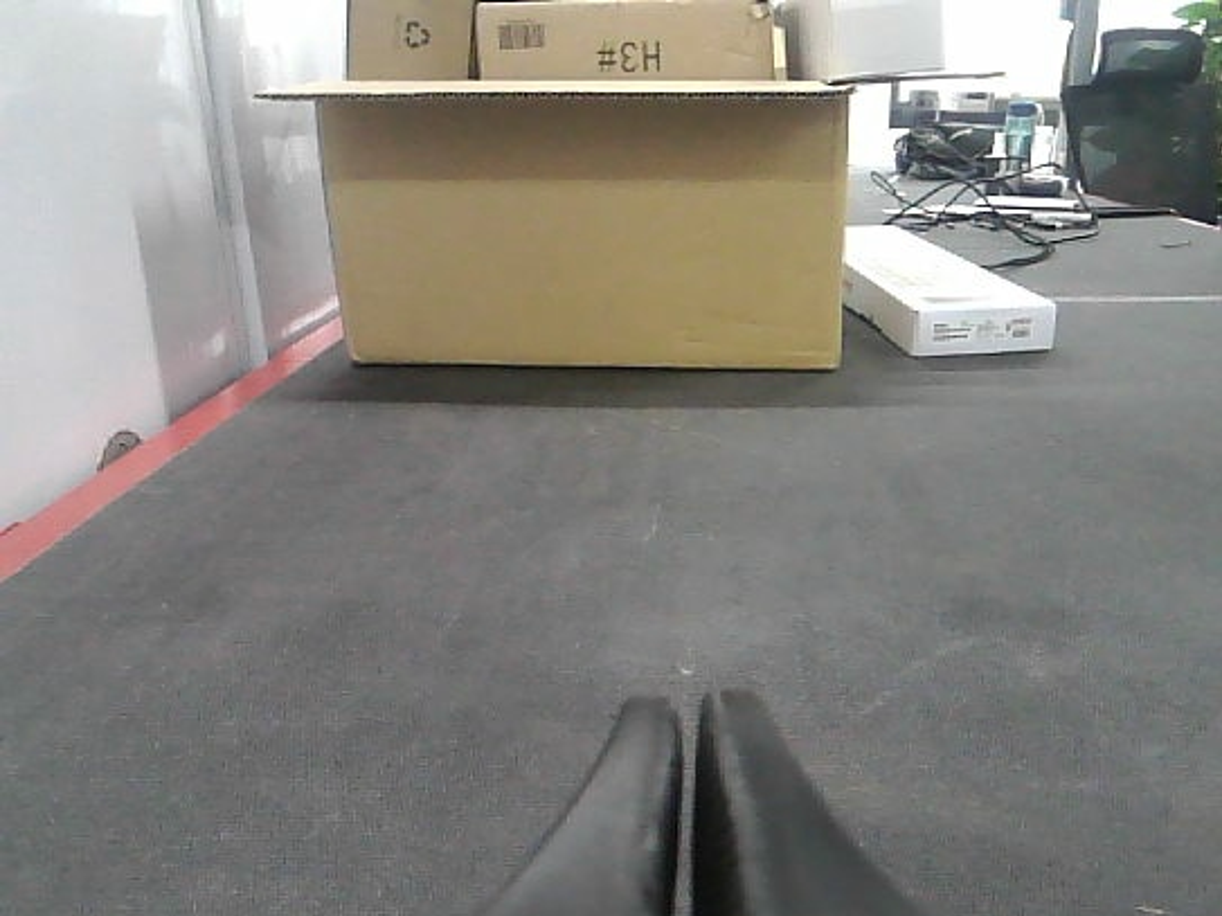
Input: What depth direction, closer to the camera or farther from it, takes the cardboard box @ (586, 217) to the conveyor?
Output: Closer.
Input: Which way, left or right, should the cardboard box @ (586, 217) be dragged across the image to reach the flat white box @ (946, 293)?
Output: Right.
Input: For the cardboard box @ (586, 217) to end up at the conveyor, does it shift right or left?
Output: Right.
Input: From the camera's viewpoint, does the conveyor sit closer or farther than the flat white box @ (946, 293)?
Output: Closer.
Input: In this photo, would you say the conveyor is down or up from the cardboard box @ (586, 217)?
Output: Down.
